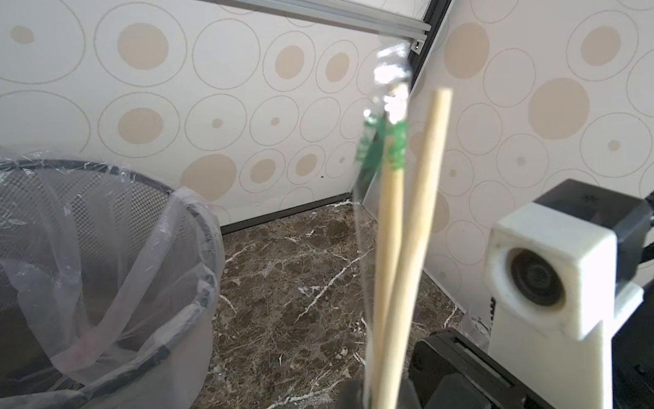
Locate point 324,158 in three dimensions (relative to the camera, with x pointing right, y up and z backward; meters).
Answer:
(0.000, 0.104, -0.850)

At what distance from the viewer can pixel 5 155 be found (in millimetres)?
341

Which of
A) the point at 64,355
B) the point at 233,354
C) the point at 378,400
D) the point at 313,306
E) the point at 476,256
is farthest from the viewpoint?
the point at 476,256

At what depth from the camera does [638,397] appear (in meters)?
0.15

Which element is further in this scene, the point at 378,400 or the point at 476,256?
the point at 476,256

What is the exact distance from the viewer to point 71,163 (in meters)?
0.37

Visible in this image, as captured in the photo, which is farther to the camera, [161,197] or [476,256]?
[476,256]

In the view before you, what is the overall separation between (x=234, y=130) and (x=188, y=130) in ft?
0.26

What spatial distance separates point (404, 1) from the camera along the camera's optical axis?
681mm

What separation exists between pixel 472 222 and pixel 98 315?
0.69 meters

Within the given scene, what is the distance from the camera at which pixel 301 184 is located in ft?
2.81

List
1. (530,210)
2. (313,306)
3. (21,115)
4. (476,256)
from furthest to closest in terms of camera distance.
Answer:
1. (476,256)
2. (313,306)
3. (21,115)
4. (530,210)

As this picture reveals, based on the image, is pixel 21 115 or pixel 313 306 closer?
pixel 21 115

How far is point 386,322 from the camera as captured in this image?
71mm

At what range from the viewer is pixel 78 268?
1.357ft

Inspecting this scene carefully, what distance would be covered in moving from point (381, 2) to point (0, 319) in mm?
681

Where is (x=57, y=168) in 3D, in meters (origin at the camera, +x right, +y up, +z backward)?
(-0.245, 0.032, -0.362)

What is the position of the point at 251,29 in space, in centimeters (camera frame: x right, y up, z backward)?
(-11.0, 24.8, -54.7)

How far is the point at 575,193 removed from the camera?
112 millimetres

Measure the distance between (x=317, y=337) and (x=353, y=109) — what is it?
18.26 inches

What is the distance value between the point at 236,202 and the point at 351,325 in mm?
335

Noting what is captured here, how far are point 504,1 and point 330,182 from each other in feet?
1.78

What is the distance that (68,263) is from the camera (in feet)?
1.33
